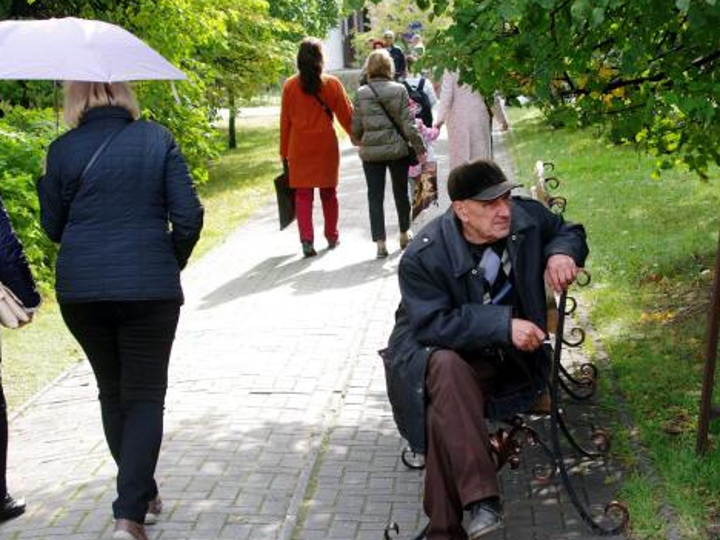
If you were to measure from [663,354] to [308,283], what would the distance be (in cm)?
407

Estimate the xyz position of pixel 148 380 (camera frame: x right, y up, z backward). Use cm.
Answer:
(-86, -45, -565)

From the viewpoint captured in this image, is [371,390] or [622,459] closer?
[622,459]

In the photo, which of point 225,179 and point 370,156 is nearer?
point 370,156

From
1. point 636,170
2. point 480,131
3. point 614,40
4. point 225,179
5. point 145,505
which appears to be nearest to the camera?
point 145,505

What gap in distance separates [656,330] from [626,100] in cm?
168

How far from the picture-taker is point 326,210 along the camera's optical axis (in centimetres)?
1292

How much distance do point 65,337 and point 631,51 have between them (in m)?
5.30

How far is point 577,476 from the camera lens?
618cm

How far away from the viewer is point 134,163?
549 cm

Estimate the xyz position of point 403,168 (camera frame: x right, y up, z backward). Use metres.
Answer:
(0.40, 0.92, -12.53)

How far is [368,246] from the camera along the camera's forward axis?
515 inches

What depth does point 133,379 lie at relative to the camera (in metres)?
5.64

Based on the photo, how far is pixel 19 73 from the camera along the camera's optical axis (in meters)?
5.37

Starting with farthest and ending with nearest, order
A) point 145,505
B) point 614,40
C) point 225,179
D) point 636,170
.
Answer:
point 225,179 → point 636,170 → point 614,40 → point 145,505

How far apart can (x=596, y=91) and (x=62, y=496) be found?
348 centimetres

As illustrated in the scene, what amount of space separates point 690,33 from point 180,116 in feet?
33.4

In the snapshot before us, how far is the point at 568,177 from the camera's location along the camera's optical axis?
55.4 ft

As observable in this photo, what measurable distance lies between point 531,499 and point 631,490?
470mm

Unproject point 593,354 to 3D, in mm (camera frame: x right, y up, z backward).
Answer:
(1401, -508, -8263)

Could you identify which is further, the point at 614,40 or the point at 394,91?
the point at 394,91

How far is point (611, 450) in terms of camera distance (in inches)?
254

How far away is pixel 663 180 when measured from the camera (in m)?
15.6
